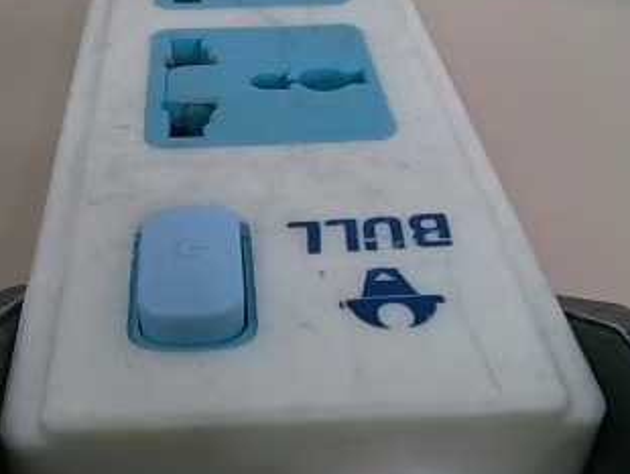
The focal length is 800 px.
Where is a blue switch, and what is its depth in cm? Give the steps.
Pixel: (192, 298)
Edges: (135, 277), (248, 277)
Apparent span = 248 - 135 = 113 px
Physical span: about 1.1 cm
Distance from the camera = focal length * physical span / apparent span = 800 * 1.1 / 113 = 7.8 cm
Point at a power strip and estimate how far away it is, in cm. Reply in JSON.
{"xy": [299, 350], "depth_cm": 7.4}
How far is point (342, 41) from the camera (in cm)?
11.7
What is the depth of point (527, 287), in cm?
7.9
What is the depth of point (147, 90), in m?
0.108
